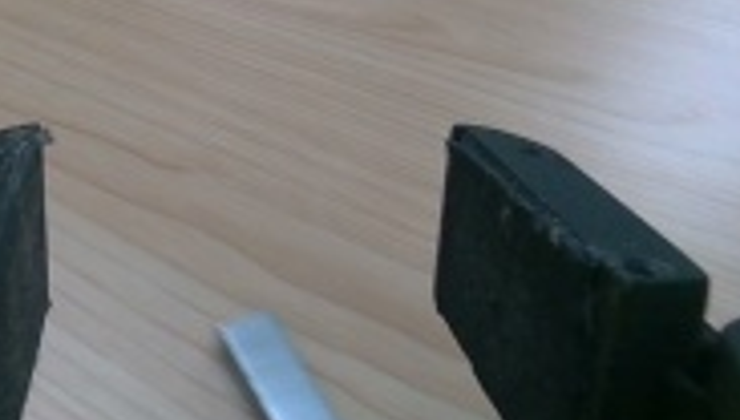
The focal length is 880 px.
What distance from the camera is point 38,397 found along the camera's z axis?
187mm

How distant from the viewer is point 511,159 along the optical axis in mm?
97

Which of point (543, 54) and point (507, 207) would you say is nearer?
point (507, 207)

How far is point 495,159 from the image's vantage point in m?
0.098

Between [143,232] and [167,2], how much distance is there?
3.83 inches

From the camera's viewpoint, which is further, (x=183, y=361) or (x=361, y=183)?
(x=361, y=183)

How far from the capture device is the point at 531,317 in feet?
0.292

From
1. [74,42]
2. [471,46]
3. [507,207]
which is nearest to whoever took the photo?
[507,207]

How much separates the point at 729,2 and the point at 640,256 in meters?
0.268

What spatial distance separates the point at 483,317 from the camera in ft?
0.323

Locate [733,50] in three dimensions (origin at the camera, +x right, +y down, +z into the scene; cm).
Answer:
(11.1, -5.1, 30.2)

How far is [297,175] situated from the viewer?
241 mm

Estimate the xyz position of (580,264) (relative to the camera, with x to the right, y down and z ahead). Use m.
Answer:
(0.017, 0.004, 0.081)

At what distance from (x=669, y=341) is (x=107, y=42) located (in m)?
0.223

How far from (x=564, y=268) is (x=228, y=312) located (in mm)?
138

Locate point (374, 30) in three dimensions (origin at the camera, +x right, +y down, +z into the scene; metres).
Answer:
(0.001, -0.058, 0.286)

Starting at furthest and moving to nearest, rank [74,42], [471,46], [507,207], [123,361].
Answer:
[471,46]
[74,42]
[123,361]
[507,207]

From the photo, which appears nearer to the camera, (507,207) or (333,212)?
(507,207)

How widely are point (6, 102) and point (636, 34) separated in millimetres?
200

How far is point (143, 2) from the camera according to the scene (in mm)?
280

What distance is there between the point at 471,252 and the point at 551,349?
1.7cm

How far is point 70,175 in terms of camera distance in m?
0.229

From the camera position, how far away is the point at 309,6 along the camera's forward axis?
29.0 cm
